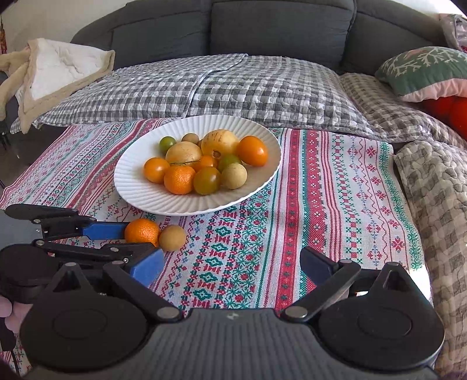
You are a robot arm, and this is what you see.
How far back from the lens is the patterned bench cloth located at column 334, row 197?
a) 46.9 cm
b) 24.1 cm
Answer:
b
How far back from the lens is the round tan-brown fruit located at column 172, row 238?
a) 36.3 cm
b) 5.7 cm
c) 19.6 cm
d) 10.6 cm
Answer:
c
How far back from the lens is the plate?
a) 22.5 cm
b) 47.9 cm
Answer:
a
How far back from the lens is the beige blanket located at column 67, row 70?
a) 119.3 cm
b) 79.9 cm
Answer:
b
